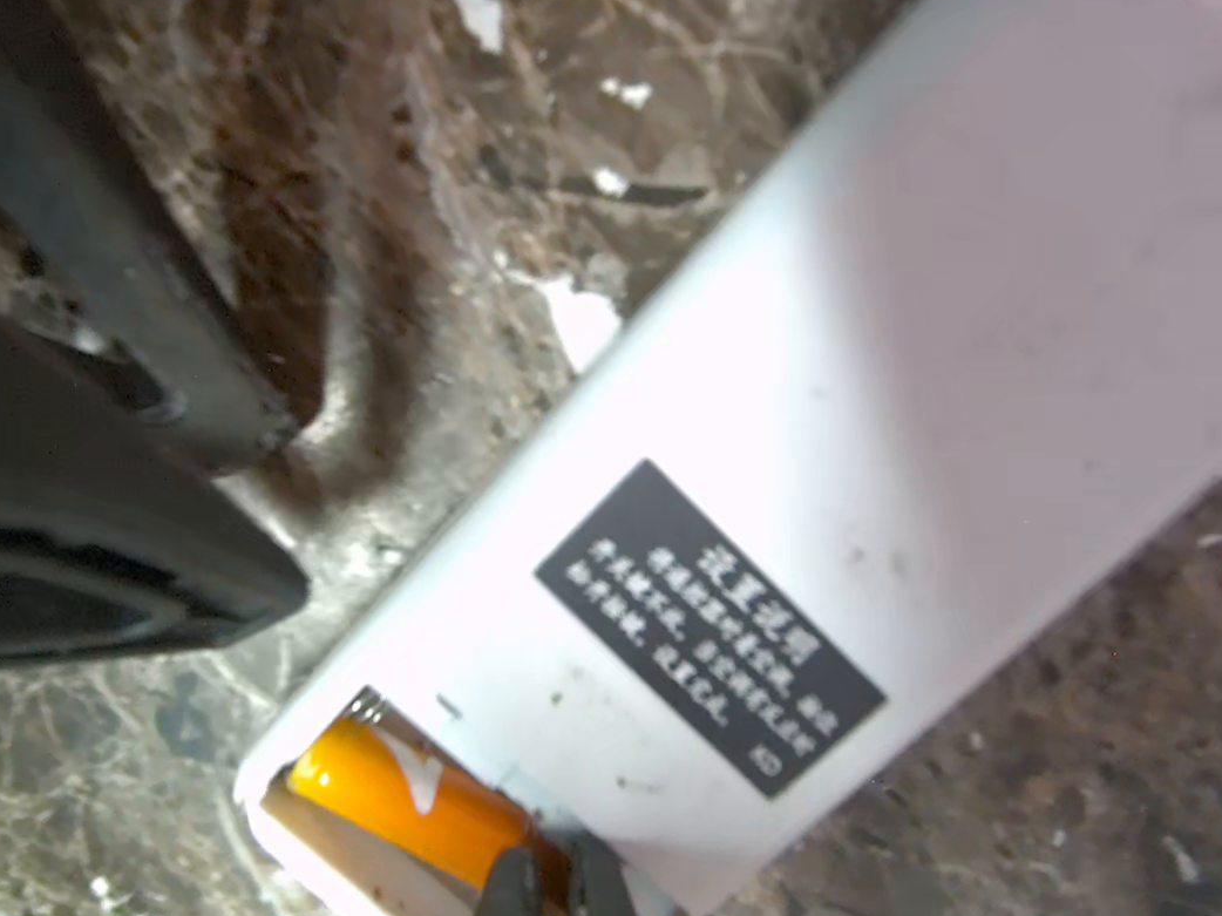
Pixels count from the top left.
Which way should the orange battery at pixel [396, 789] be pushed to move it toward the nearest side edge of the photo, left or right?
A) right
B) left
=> B
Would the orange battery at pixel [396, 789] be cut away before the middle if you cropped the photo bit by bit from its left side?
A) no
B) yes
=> B
